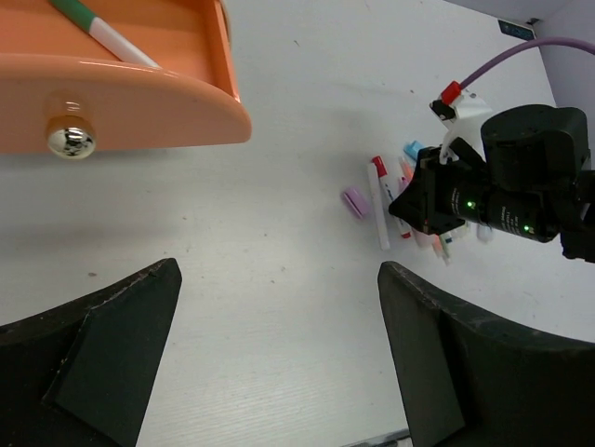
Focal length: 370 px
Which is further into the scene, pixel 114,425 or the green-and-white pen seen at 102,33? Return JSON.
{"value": "green-and-white pen seen at 102,33"}
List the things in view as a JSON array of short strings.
["orange drawer", "shiny round knob", "green-and-white pen", "assorted markers", "small purple object", "black robot arm", "purple cable", "white tabletop", "black gripper fingers"]
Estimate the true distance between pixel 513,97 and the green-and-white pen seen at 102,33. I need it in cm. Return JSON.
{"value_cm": 73.6}
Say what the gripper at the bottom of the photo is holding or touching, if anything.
Nothing; its jaws are open and empty.
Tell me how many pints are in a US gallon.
There are 8 US pints in a US gallon.
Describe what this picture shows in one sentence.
A robot's wrist camera looks down at a white tabletop with an orange drawer holding a green-and-white pen, while another black robot arm is over a group of markers.
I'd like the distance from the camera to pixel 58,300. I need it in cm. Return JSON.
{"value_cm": 33.8}
